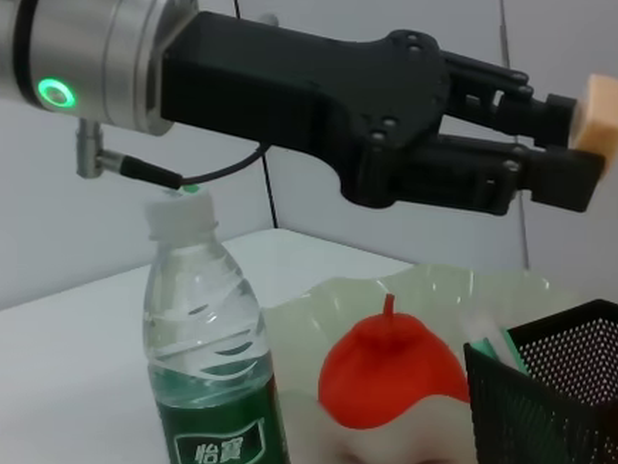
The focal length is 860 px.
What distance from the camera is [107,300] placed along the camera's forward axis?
0.84 meters

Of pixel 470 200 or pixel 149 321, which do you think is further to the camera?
pixel 149 321

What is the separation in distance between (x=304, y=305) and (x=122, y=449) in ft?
0.50

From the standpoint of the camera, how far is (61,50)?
11.37 inches

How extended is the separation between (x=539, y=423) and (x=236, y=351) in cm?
14.2

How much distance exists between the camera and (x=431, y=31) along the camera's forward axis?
27.34 inches

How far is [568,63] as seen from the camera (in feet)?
1.94

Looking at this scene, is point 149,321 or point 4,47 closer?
point 4,47

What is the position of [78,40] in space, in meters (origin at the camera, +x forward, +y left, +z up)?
(0.287, 0.077, 0.065)

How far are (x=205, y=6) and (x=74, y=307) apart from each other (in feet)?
1.15

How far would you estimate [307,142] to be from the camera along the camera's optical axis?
0.30m

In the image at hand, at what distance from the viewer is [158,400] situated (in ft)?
1.34

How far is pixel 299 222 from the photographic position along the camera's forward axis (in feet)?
3.19

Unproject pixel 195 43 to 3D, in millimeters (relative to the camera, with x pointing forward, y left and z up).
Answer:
(297, 39, 66)

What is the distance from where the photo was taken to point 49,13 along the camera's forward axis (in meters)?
0.29

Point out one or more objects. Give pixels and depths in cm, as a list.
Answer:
- white-and-green stick (493, 346): 33.8 cm
- fruit plate (451, 295): 59.7 cm
- pen holder (607, 433): 29.0 cm
- orange (394, 368): 46.7 cm

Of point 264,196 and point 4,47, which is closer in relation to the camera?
point 4,47

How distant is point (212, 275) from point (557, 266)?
34.5 centimetres
